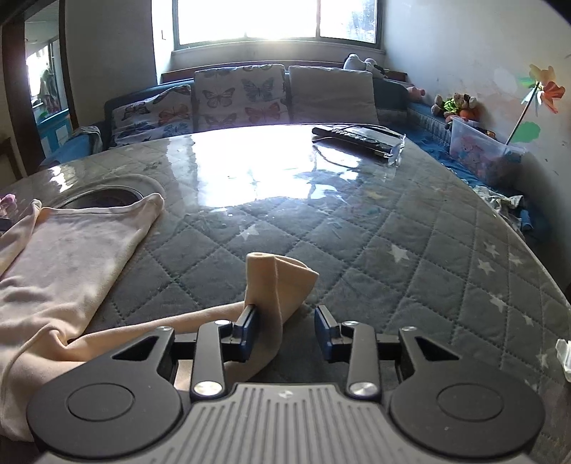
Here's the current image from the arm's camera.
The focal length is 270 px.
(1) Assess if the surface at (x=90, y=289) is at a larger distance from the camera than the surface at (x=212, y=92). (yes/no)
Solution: No.
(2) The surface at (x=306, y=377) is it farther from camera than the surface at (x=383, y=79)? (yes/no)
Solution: No.
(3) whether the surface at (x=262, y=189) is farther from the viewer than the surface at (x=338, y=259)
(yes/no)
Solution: Yes.
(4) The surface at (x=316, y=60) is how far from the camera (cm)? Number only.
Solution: 209.9
